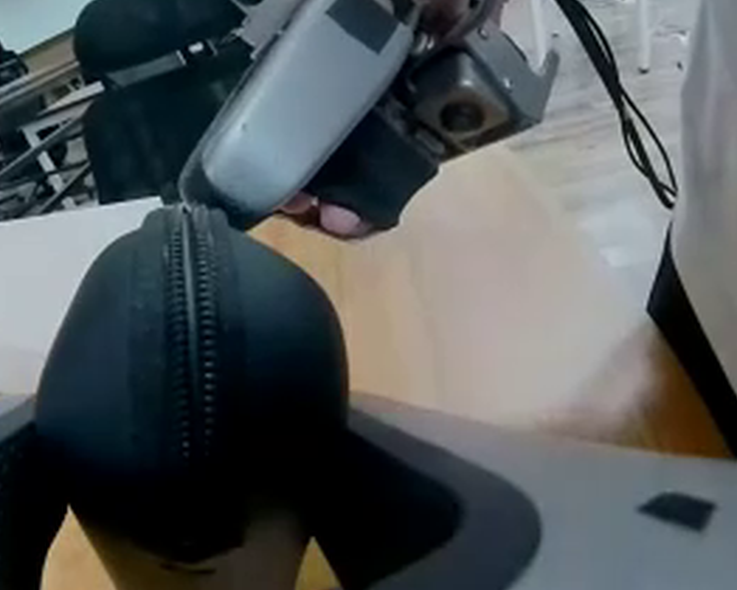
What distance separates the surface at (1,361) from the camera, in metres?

Roughly 0.257 metres

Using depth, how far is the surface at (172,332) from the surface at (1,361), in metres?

Roughly 0.303 metres

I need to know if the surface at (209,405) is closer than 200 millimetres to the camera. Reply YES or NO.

YES

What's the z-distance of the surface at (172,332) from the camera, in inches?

Roughly 3.1 inches

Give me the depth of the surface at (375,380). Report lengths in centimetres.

Roughly 29.0 centimetres

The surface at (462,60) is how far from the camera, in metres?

Roughly 0.158 metres

